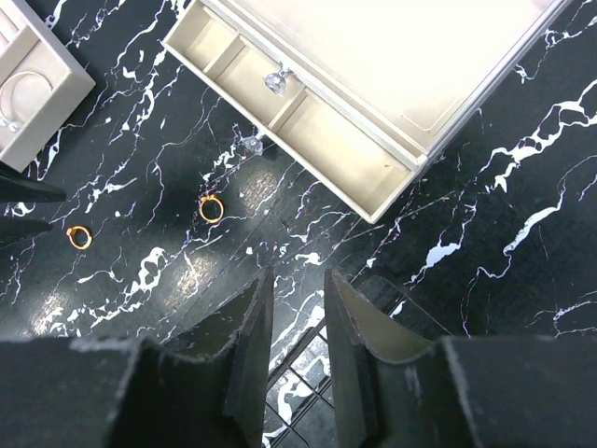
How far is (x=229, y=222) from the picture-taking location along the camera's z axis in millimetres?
320

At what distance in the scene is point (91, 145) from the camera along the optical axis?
351 mm

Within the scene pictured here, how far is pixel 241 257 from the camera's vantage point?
1.040 ft

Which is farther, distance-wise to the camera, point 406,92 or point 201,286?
point 201,286

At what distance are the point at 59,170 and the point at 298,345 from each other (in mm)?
290

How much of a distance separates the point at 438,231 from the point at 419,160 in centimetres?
8.3

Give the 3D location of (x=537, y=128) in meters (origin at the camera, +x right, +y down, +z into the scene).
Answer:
(0.175, -0.074, 0.268)

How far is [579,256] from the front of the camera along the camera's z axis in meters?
0.261

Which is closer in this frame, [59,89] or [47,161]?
[59,89]

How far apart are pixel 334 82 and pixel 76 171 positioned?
0.272 metres

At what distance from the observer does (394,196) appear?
25.8cm

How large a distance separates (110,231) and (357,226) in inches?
9.16

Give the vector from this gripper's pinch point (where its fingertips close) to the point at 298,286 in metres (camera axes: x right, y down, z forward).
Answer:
(-0.001, 0.029, 0.157)

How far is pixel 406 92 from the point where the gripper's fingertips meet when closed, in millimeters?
150

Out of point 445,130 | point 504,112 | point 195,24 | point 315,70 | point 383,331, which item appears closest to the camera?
point 383,331

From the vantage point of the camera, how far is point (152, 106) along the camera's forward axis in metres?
0.337

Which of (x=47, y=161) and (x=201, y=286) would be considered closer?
(x=201, y=286)

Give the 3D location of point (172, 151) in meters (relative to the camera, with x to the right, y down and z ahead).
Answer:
(-0.119, -0.070, 0.332)

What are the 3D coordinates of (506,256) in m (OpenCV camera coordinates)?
(0.153, 0.021, 0.272)

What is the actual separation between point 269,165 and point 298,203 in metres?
0.042

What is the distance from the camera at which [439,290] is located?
11.10 inches

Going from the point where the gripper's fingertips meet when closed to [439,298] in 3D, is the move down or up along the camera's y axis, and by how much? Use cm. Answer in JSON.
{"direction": "down", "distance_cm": 3.5}

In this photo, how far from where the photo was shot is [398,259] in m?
0.289

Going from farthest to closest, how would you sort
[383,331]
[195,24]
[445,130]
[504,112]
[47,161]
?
[47,161] → [195,24] → [504,112] → [445,130] → [383,331]

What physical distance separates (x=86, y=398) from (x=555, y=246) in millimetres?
310

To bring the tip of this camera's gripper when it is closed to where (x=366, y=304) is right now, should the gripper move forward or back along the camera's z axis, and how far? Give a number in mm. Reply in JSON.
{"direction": "back", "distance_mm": 46}

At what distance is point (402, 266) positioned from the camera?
0.946 ft
